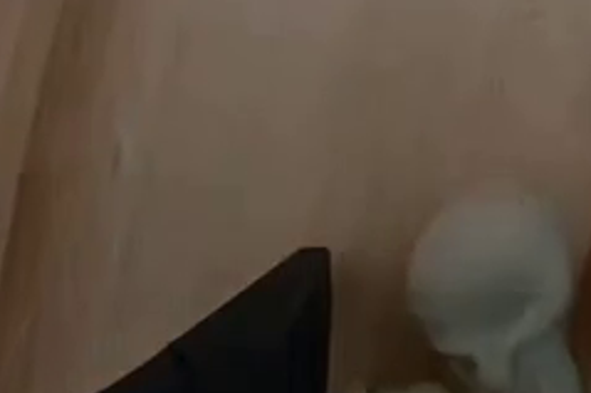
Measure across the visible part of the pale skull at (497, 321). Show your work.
Physical size ≈ 1.9 cm
Edge pixels: (422, 327), (568, 316)
Apparent size = √((568 - 422)² + (327 - 316)²) = 146 px
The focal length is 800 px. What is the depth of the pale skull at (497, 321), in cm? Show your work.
Depth = focal length × physical size / apparent size = 800 × 1.9 / 146 = 10.4 cm
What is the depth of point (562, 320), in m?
0.114
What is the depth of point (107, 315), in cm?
11.0
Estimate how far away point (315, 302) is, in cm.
9.0
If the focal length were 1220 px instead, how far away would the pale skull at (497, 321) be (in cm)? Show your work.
Depth = focal length × physical size / apparent size = 1220 × 1.9 / 146 = 15.9 cm
